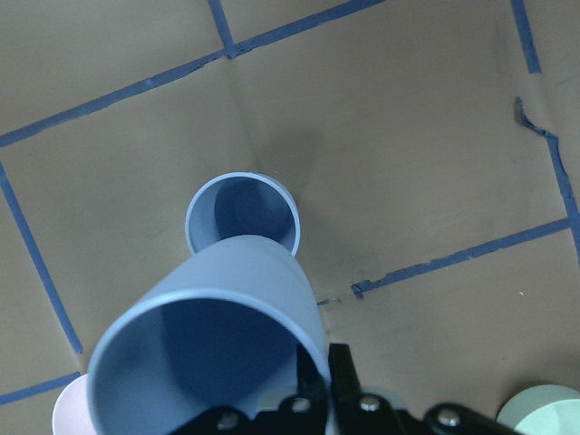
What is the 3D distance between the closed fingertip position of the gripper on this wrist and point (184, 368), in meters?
0.066

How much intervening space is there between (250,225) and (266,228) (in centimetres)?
1.5

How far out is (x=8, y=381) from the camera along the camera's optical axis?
42.5 cm

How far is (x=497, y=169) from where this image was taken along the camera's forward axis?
370 millimetres

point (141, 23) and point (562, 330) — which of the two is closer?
point (141, 23)

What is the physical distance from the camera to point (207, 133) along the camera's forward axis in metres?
0.377

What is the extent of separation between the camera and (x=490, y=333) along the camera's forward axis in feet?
1.289

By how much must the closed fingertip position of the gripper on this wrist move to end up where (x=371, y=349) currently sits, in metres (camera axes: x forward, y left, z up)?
(0.241, -0.062, -0.069)

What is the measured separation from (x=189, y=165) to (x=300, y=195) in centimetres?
10.4

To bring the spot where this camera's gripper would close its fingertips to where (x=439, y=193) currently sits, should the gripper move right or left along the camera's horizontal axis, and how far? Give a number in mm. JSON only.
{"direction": "right", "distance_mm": 119}

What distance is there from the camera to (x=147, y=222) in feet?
1.286

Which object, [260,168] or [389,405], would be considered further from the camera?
[260,168]

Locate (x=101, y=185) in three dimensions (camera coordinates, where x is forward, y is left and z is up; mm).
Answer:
(389, 181, 27)

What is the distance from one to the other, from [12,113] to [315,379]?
394 mm

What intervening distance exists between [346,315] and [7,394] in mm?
357

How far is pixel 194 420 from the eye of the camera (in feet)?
0.346

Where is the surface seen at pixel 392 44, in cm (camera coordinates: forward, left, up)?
(35.8, -8.3, 14.5)

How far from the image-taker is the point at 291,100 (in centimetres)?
36.9

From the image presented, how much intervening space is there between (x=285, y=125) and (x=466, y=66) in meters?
0.163

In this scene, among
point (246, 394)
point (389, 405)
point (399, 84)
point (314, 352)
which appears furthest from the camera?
point (399, 84)

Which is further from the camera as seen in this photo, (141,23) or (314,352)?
(141,23)

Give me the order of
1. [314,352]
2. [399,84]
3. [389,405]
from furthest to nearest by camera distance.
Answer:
[399,84] > [314,352] > [389,405]

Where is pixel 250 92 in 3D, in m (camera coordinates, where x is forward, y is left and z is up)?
(0.370, 0.040, 0.107)

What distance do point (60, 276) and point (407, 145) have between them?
1.149 ft

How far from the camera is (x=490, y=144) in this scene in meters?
0.367

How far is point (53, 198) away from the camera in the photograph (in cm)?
39.3

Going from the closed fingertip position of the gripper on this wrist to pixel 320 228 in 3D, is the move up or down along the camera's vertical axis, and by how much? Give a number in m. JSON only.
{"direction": "up", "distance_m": 0.047}
